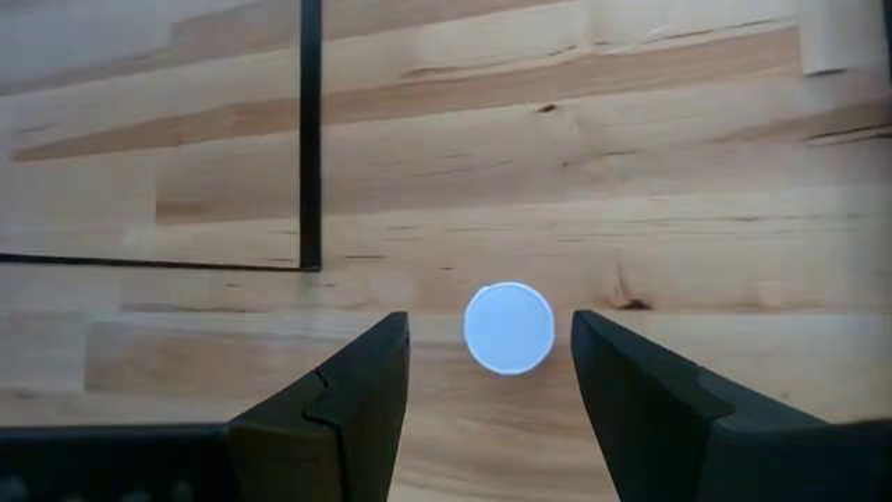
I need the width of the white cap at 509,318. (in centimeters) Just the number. 2.6
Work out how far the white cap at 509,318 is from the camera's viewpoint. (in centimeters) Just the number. 13.2
